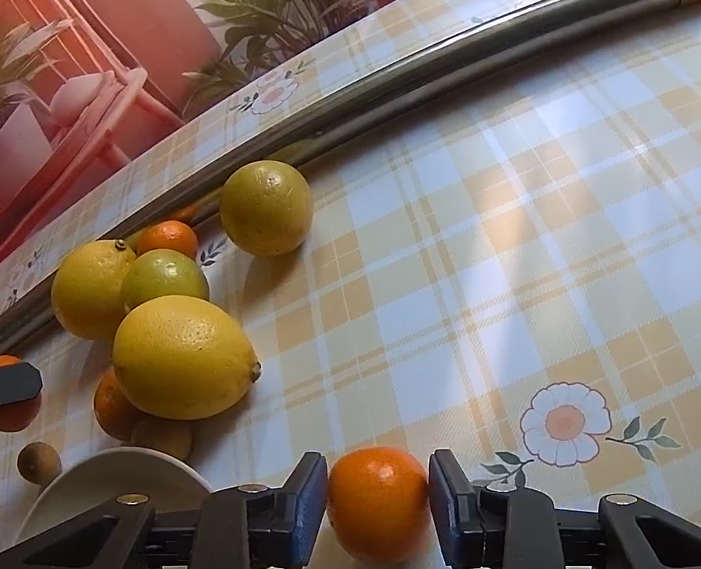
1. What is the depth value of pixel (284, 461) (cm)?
21.4 cm
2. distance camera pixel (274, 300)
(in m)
0.264 m
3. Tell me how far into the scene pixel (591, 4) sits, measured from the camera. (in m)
0.246 m
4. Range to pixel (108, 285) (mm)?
280 mm
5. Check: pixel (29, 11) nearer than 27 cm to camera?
no
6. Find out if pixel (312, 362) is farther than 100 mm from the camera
yes
